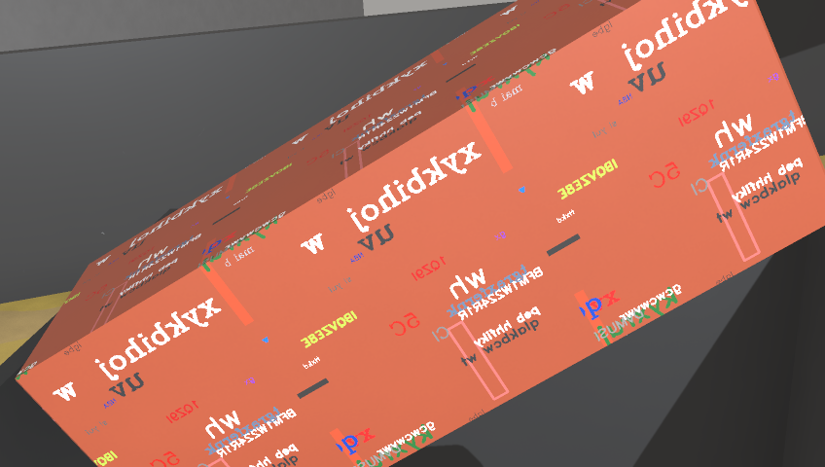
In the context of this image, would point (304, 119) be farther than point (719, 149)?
Yes

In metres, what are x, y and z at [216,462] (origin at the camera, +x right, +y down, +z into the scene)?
(-0.051, 0.059, 0.217)

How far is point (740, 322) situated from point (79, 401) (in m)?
0.25

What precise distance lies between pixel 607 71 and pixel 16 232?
2.014ft

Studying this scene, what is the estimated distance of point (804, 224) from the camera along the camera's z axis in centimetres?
20.7

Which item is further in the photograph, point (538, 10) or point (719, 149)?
point (538, 10)

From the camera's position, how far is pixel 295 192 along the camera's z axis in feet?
0.67

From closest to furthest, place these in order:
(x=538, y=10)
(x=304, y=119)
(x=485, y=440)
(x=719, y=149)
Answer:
(x=719, y=149), (x=538, y=10), (x=485, y=440), (x=304, y=119)

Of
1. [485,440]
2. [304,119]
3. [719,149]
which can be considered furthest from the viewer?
[304,119]

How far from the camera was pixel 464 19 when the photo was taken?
0.76 metres

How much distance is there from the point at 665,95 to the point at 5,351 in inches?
22.11

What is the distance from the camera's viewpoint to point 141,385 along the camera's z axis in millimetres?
207

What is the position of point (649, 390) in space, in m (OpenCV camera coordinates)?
(0.099, 0.066, 0.353)

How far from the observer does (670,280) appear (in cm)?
20.9

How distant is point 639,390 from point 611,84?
198 millimetres

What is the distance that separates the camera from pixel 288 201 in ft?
0.66

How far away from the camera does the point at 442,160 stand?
0.630ft

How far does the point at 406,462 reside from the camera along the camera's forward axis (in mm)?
376

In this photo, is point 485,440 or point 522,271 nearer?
point 522,271

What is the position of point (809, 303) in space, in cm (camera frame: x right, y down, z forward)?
(15.3, 2.7, 32.4)

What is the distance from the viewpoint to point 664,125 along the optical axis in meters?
0.19

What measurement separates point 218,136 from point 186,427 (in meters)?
0.53

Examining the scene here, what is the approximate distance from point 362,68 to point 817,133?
1.761 feet
